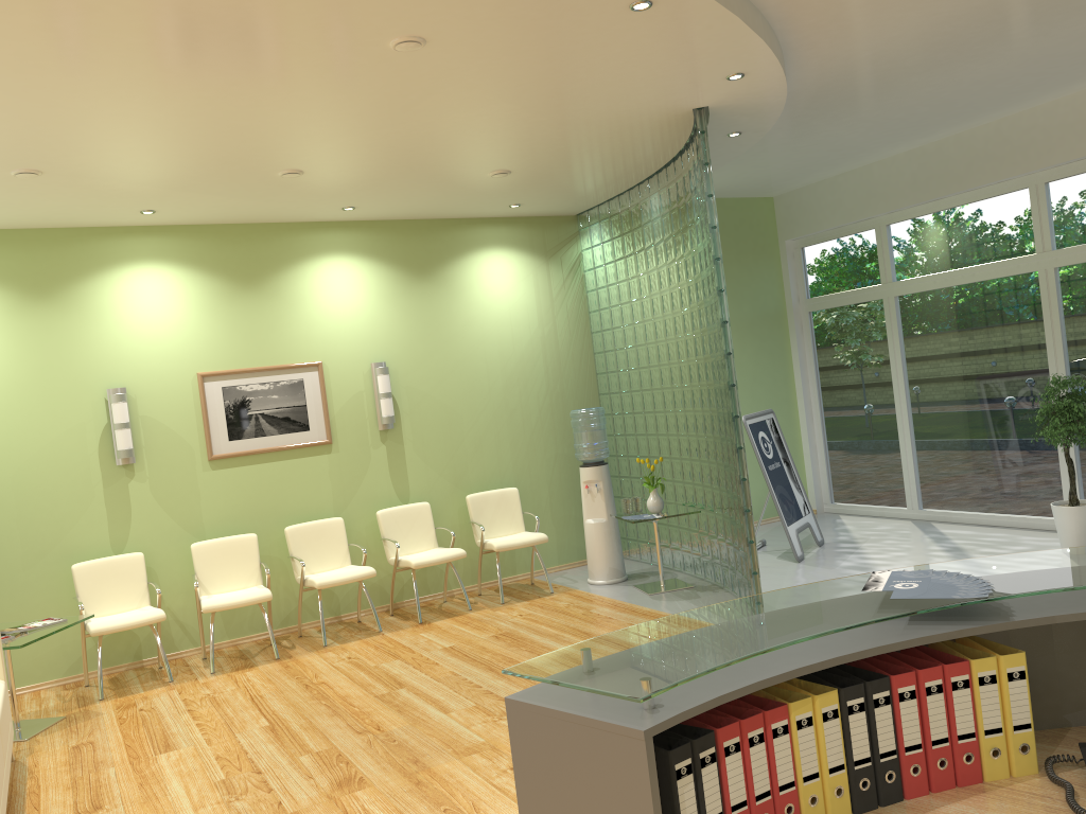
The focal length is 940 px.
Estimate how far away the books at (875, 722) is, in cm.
219.3
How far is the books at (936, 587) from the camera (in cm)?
224.2
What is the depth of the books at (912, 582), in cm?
235.6
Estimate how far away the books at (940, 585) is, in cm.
227.8
